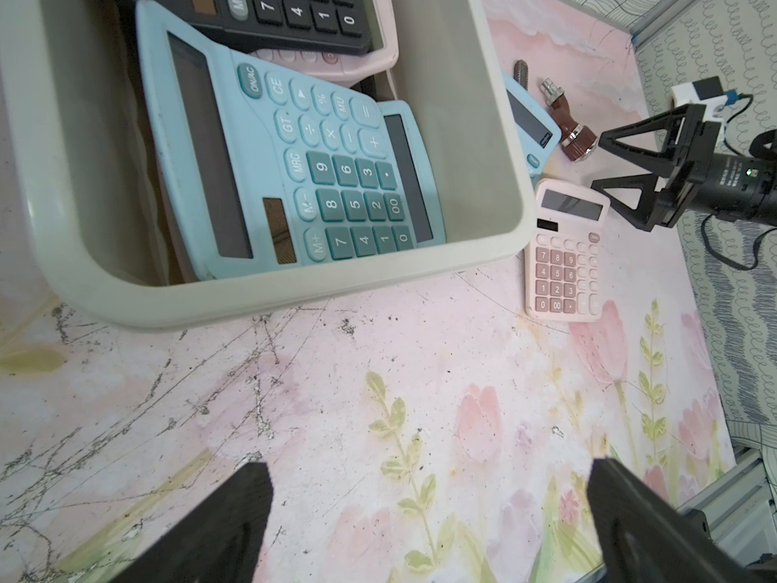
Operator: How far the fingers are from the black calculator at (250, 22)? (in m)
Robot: The separation between the fingertips and the black calculator at (250, 22) measures 0.244m.
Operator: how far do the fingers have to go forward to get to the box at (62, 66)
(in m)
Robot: In the pointing direction, the distance still to close between the jaws and the box at (62, 66) is 0.076m.
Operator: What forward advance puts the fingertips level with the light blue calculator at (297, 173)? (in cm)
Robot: Along the tool axis, the light blue calculator at (297, 173) sits beyond the tool tip by 12.9cm.
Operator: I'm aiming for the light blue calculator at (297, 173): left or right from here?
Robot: Measured against the claw, the light blue calculator at (297, 173) lies left.
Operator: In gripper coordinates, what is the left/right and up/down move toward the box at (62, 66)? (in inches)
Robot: To line the gripper up with the box at (62, 66) in its own frame, it should move 5.1in to the left and 3.9in up.
